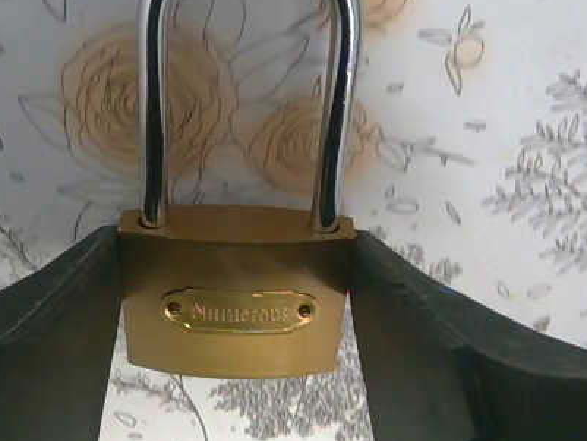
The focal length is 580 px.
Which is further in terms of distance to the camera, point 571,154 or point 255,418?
point 255,418

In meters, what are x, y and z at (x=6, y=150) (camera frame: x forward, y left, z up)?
(0.129, 0.068, 0.016)

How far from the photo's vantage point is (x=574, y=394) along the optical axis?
52 mm

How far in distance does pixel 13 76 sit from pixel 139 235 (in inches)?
1.79

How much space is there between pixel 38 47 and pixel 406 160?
9.3cm

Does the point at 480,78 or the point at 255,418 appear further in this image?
the point at 255,418

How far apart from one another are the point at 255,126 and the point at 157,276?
4.3 centimetres

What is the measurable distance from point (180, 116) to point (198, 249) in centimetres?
3.2

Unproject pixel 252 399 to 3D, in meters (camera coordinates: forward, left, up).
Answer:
(0.192, 0.014, -0.058)

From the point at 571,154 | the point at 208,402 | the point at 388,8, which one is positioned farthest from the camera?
the point at 208,402

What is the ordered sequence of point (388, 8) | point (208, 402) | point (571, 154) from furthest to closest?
point (208, 402) > point (571, 154) > point (388, 8)

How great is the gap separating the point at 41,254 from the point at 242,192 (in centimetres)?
5.5

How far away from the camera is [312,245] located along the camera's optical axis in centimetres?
13.7

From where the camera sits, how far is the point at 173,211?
142 millimetres

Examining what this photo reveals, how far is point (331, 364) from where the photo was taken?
15.9 centimetres

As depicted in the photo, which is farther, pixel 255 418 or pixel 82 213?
pixel 255 418

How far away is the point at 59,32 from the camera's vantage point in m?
0.116

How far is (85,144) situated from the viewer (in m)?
0.132

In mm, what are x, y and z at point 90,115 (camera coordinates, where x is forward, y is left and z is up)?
(128, 47, 24)

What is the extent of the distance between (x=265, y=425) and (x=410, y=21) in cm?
13.9

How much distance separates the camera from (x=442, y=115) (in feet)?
0.477

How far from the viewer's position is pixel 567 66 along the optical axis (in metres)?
0.144

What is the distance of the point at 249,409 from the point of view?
0.639 ft
